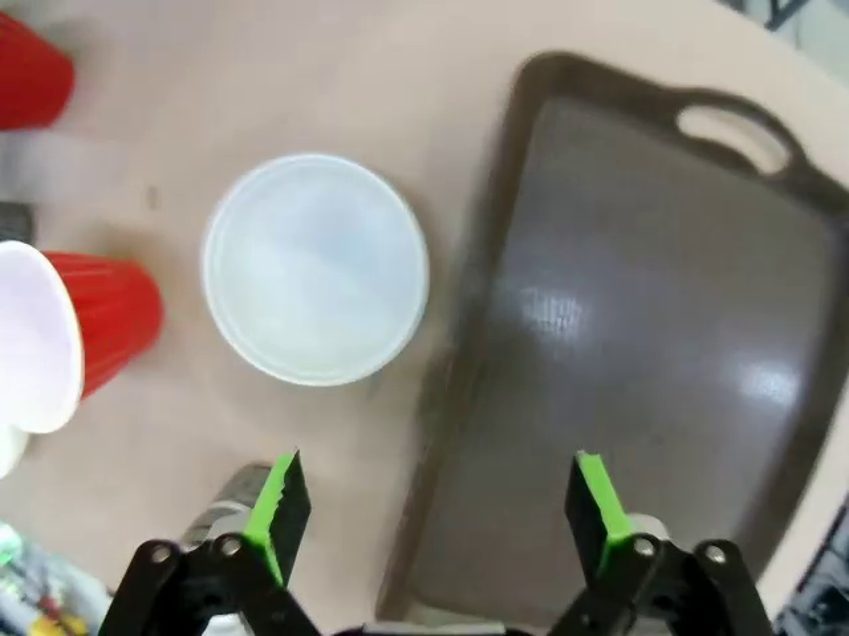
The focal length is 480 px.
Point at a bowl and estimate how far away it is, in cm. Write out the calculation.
Pixel: (316, 268)
Endpoints: (315, 154), (315, 386)
Size in pixels = 386 - 154 = 232 px
Actual size: about 12.8 cm
Distance = focal length * actual size / size in pixels = 480 * 12.8 / 232 = 26.5 cm
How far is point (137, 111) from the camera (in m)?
0.258
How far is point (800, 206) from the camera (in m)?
0.254
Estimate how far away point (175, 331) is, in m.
0.282
